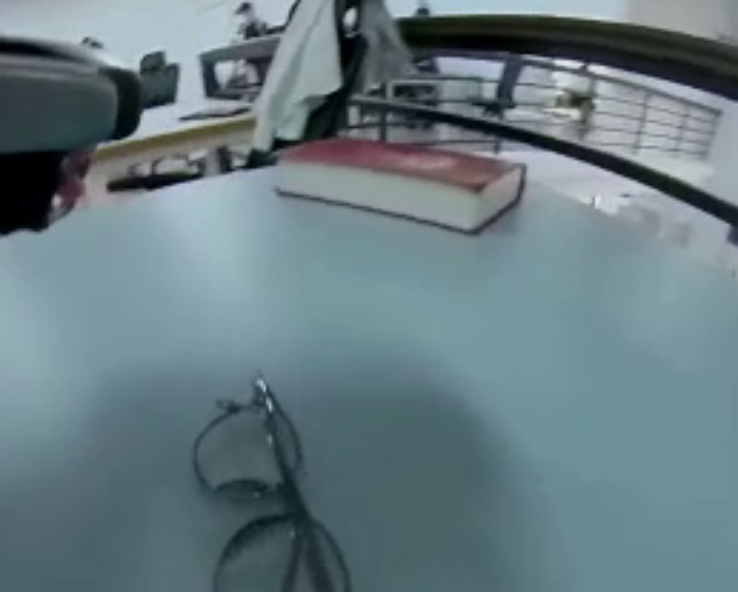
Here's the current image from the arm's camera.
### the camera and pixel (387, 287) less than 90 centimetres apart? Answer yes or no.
Yes

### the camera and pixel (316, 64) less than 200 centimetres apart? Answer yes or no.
Yes

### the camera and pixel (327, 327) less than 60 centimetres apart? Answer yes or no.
Yes

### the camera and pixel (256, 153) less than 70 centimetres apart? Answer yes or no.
No

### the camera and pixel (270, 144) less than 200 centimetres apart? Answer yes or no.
Yes

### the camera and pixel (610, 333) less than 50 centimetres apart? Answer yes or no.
Yes

